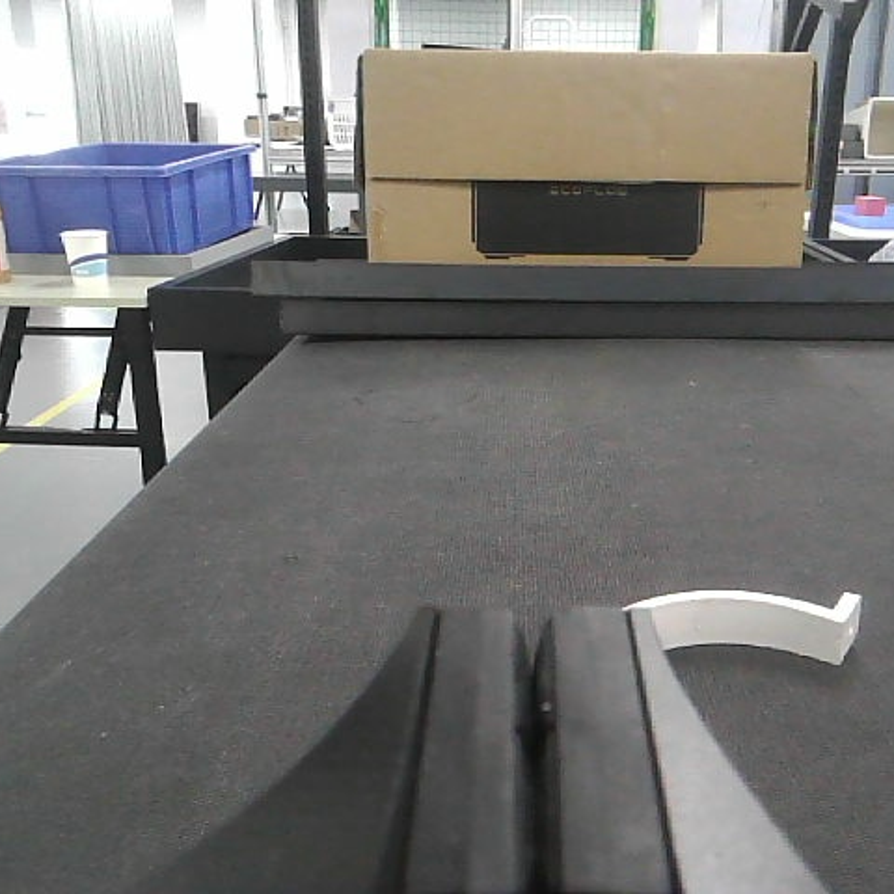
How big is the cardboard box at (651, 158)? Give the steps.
Physical size ~ 45.5 cm
Edge pixels: (363, 156), (808, 160)
Apparent size = sqrt((808 - 363)**2 + (160 - 156)**2) = 445 px
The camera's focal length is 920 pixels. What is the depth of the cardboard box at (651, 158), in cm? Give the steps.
Distance from the camera = focal length * physical size / apparent size = 920 * 45.5 / 445 = 94.1 cm
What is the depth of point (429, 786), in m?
0.079
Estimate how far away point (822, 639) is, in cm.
41.0
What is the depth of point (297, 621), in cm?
44.6
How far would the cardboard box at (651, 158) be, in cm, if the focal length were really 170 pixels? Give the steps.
Distance from the camera = focal length * physical size / apparent size = 170 * 45.5 / 445 = 17.4 cm
